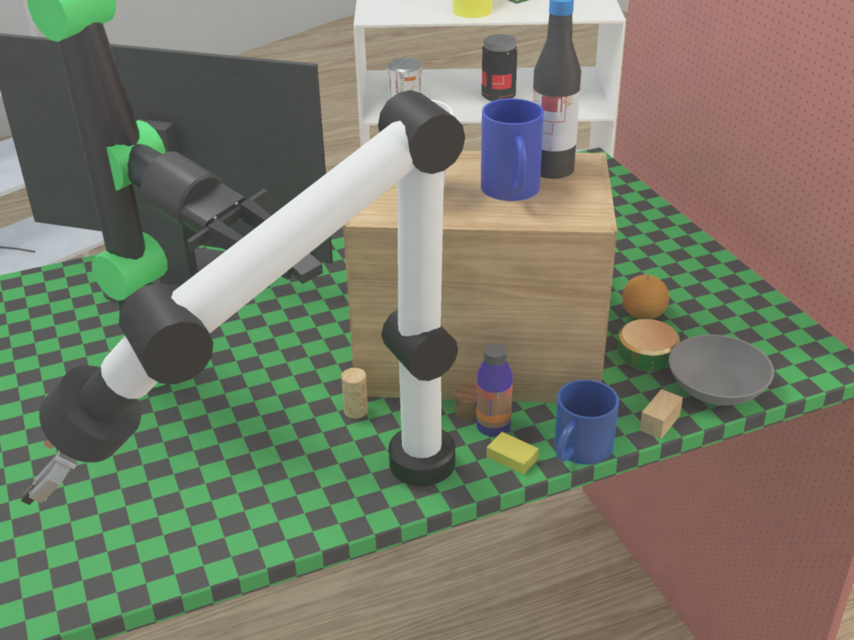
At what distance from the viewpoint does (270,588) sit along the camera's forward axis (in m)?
2.418

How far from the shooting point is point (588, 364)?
1419mm

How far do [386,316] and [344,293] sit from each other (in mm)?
301

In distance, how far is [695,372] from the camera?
150.2cm

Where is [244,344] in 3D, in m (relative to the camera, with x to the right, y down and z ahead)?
(-0.269, 0.036, 1.579)

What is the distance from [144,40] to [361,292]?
3638 mm

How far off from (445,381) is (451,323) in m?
0.098

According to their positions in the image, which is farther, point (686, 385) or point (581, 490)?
point (581, 490)

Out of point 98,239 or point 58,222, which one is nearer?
point 58,222

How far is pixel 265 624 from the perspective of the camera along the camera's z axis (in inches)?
91.98

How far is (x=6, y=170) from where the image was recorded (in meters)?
2.941

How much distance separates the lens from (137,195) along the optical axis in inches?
64.74

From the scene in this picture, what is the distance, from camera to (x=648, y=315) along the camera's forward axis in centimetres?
158.6

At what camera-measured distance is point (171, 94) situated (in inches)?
59.97

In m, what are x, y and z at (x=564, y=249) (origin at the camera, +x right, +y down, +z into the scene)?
(0.169, -0.086, 1.319)

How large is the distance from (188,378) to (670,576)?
1.646 m

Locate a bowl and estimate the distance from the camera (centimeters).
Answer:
(721, 369), 150.6 centimeters

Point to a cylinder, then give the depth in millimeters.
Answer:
(466,402), 1417 millimeters
